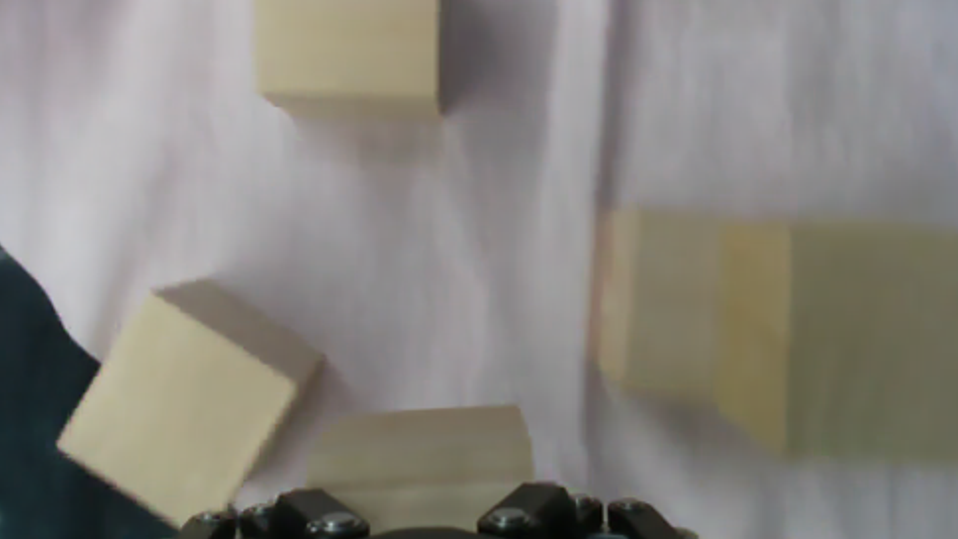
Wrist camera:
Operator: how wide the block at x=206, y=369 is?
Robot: Around 2.3 in
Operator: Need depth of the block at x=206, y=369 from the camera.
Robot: Around 11.6 in
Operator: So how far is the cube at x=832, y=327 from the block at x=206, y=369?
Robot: Around 7.5 in
